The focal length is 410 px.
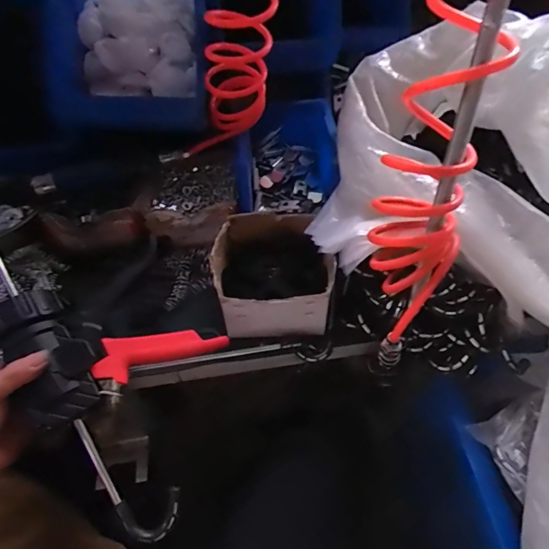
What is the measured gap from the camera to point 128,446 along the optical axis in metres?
0.539

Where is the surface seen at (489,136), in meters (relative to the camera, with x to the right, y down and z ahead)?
(0.278, -0.179, 0.528)

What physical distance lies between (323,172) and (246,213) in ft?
0.612

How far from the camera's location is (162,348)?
0.417 metres

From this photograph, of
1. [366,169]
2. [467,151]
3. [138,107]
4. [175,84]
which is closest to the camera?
[467,151]

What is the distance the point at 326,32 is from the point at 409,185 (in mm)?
383

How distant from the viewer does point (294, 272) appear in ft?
1.647

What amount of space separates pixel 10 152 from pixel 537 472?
2.408 ft

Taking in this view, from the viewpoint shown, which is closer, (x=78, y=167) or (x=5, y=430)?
(x=5, y=430)

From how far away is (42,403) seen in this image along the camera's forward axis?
14.21 inches

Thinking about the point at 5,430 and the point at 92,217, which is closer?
the point at 5,430

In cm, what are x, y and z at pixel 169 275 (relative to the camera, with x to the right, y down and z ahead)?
(-14.3, 0.1, 55.4)

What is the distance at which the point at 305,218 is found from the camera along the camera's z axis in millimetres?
527

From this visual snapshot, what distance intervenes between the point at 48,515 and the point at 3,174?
48.2 centimetres

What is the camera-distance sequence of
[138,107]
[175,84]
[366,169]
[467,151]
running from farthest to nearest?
[175,84] > [138,107] > [366,169] > [467,151]

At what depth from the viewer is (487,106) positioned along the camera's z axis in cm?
47.8

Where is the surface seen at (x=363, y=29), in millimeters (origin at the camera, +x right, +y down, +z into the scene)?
(229, -632, 1051)

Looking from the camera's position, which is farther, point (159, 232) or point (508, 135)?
point (159, 232)

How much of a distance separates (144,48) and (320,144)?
309 mm

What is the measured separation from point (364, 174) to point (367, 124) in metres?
0.057

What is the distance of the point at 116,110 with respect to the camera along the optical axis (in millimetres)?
540

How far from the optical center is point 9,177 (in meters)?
0.628

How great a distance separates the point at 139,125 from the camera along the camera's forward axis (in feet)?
1.817
